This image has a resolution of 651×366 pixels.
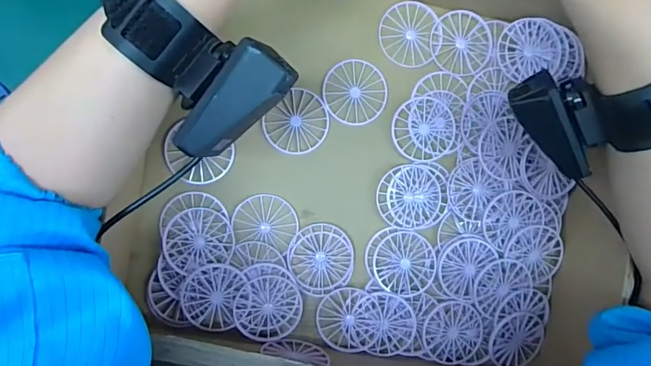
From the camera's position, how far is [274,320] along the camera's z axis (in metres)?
0.337

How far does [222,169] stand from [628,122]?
0.262 meters

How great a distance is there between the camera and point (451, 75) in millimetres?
354

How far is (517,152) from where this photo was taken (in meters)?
0.352

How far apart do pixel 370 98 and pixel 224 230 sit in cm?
15.2

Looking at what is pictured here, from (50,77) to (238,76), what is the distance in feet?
0.280

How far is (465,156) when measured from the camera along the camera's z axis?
354mm

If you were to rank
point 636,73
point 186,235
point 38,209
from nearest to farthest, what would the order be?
point 38,209
point 636,73
point 186,235

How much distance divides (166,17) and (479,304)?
0.305m

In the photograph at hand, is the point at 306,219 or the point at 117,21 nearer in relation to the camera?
the point at 117,21

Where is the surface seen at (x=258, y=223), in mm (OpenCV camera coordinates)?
(-51, 31, 340)

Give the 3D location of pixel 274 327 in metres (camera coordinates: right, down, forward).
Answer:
(-0.039, 0.110, 0.336)

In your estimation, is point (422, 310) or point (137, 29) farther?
point (422, 310)

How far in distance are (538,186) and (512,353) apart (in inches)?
5.43

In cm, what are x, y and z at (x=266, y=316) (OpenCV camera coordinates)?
(-4.5, 10.1, 33.5)

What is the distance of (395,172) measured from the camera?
349mm

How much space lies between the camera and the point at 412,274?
1.149 ft

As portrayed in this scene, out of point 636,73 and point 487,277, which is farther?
point 487,277

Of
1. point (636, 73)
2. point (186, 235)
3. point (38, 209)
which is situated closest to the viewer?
point (38, 209)

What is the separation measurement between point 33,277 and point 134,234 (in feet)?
0.468

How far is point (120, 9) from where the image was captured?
0.199m

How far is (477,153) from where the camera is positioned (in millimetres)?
351

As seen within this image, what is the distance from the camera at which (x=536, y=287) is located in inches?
14.26
